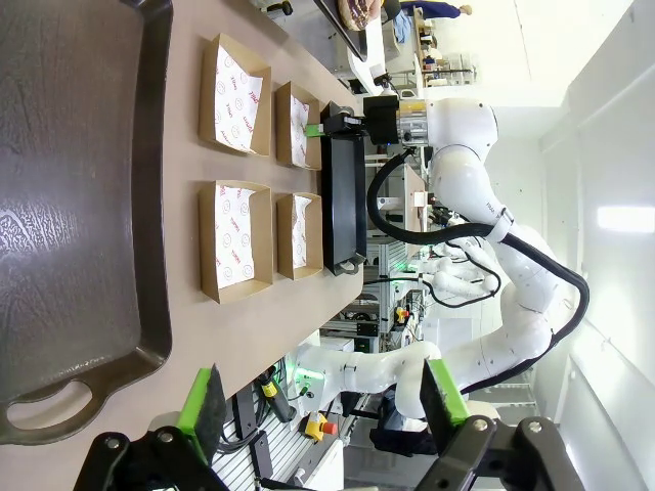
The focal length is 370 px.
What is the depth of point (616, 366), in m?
2.158
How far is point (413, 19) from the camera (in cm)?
386.5
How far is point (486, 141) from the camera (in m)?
0.600
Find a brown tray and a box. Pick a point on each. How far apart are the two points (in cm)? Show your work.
Brown tray: pixel (85, 317), depth ≈ 26.8 cm
Box: pixel (260, 199), depth ≈ 52.0 cm
Offset in the image plane ≈ 17.2 cm
Depth offset = 52.0 − 26.8 = 25.2 cm
Total distance = √(offset in the image plane² + depth offset²) = √(17.2² + 25.2²) = 30.5 cm
